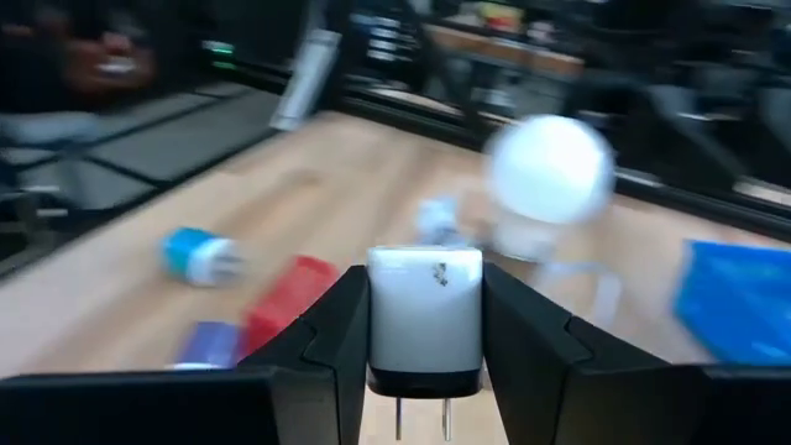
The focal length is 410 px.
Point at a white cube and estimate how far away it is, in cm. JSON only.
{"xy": [427, 307], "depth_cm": 9.6}
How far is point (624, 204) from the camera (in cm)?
49.1
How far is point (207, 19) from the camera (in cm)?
64.5
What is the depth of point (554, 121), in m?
0.20
